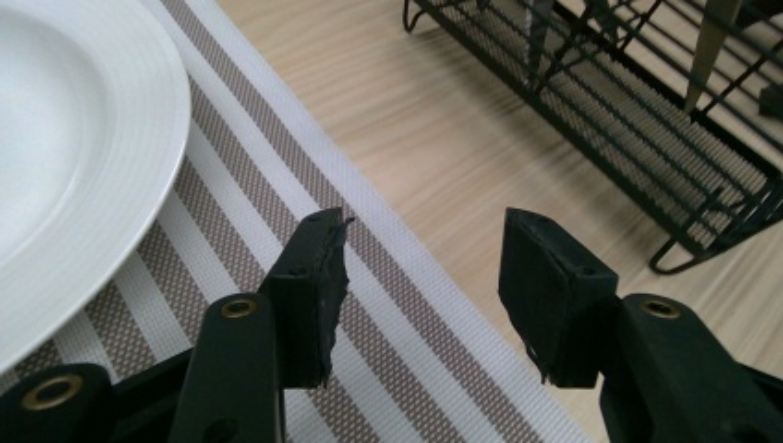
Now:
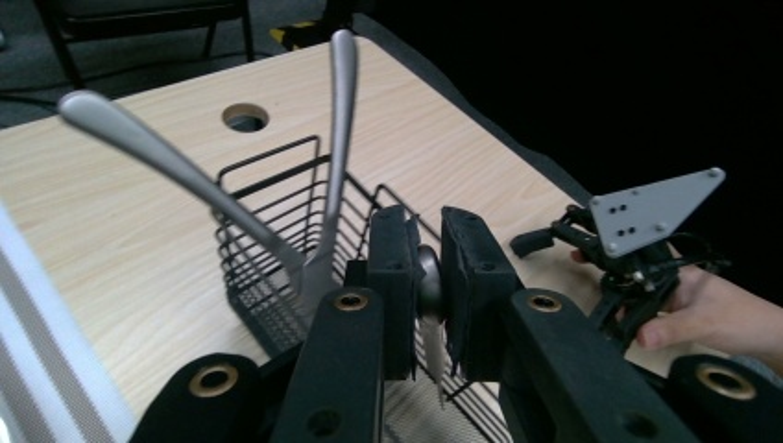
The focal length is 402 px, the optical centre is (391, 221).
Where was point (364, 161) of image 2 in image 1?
out of view
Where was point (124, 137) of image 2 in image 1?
out of view
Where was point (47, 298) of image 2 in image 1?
out of view
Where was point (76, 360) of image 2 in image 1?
[222, 39]
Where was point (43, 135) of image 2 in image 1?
out of view
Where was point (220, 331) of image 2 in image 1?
[383, 40]
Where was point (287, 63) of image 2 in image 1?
out of view
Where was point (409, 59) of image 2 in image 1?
out of view
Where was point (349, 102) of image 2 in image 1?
out of view
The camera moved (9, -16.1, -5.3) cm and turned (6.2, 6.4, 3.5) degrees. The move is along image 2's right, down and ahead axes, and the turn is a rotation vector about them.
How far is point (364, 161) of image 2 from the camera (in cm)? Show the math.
Match in image 1: out of view, so can't triangulate
Depth ~ 43.7 cm
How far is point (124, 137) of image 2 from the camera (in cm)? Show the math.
Match in image 1: out of view, so can't triangulate
Depth ~ 17.4 cm
